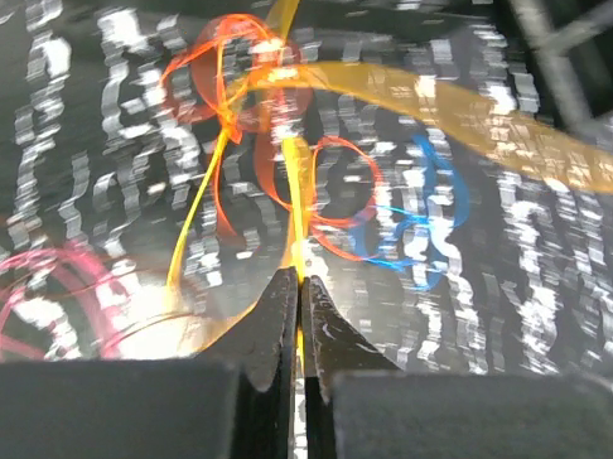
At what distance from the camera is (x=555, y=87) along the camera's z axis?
61.5 cm

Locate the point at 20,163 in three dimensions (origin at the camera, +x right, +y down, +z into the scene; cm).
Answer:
(-20.2, -4.7, 34.5)

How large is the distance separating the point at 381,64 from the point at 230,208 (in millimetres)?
236

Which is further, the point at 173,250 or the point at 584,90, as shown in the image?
the point at 584,90

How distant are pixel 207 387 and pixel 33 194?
1.182 feet

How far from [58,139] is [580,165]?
0.642 meters

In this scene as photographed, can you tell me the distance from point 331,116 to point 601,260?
1.478 feet

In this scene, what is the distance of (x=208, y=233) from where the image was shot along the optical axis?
0.406 metres

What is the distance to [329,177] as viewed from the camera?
46.9 centimetres

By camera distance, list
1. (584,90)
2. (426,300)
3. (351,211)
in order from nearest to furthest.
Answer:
(351,211) < (426,300) < (584,90)

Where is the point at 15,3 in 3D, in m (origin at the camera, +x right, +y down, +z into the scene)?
(-0.213, -0.166, 0.355)

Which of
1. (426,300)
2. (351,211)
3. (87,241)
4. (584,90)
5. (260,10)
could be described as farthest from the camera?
(584,90)

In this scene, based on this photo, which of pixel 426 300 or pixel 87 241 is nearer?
pixel 87 241

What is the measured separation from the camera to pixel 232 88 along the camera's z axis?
43.1 cm

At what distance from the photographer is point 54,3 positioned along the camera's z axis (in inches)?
14.50

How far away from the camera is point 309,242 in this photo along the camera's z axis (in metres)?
0.451

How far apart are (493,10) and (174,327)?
549 mm

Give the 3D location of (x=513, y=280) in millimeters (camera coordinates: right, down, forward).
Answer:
(245, 60, 577)

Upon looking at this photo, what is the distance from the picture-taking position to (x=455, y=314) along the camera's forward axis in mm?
527

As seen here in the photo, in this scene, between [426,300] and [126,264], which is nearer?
[126,264]

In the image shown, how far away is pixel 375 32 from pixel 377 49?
0.028 meters

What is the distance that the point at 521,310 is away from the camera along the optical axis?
0.577 m

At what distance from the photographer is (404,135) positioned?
52.0cm
